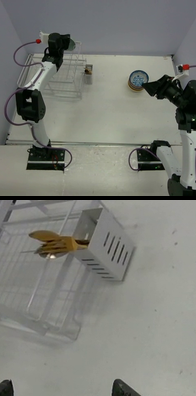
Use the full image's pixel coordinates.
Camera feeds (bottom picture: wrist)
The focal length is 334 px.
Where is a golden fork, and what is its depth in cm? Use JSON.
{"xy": [56, 242], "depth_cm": 48.9}
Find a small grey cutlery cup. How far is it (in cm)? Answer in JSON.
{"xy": [106, 242], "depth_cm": 56.3}
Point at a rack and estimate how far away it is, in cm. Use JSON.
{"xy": [18, 263], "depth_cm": 86.3}
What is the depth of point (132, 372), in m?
0.54
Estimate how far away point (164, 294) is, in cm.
55.1
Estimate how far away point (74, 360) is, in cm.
62.3
